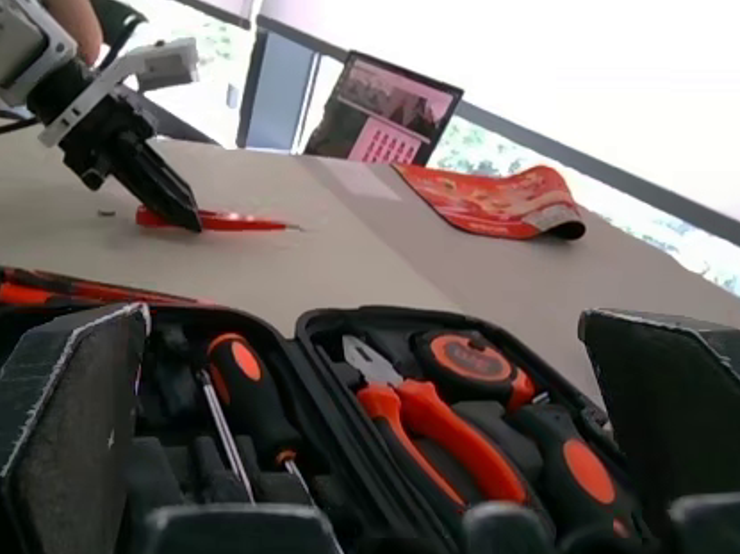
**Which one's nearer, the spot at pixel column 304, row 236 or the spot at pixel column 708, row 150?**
the spot at pixel column 304, row 236

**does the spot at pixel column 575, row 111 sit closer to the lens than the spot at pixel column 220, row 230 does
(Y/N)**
N

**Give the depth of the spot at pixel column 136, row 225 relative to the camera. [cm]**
48 centimeters

